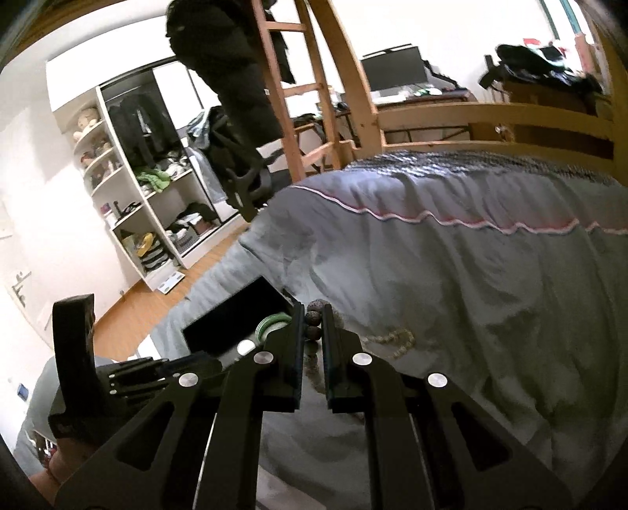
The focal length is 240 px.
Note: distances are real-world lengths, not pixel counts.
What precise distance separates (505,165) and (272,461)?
2.774ft

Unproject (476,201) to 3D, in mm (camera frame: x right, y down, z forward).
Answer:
(342, -112, 421)

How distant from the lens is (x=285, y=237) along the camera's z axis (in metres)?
0.481

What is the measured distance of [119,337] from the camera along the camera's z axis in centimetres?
150.6

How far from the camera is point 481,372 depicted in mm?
208

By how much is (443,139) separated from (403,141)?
358 mm

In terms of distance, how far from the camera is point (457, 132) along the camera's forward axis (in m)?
1.501

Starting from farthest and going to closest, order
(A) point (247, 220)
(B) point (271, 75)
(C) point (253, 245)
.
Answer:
(A) point (247, 220) → (B) point (271, 75) → (C) point (253, 245)

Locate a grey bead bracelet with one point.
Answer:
(314, 332)

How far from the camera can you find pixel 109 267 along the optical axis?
1848 mm

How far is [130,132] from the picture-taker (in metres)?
1.503

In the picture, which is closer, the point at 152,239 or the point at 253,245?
the point at 253,245

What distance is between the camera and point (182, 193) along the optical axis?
233.8 centimetres

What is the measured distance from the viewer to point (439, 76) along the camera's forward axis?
131.8 centimetres

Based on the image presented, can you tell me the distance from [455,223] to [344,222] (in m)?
0.232

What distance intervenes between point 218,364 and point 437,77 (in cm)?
213.7

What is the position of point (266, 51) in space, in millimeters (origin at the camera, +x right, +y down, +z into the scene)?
(-150, -639, 555)

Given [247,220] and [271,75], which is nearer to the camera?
[271,75]
